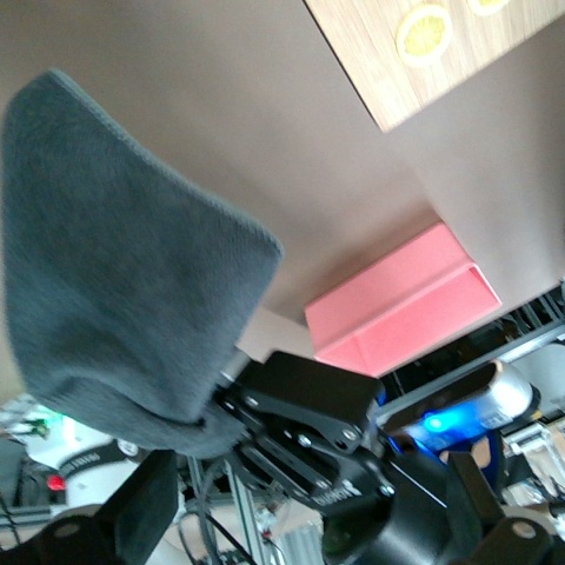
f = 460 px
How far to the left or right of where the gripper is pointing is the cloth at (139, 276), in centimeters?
Looks like 7.7 centimeters to the left.
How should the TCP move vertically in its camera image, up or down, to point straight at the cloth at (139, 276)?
Up from the camera's view.
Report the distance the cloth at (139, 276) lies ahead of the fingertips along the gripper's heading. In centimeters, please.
Something like 3.6 centimeters.
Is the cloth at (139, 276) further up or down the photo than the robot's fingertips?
In the photo, the cloth at (139, 276) appears further up.
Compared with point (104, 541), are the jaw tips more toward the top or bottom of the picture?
The jaw tips are nearer the top of the picture than point (104, 541).
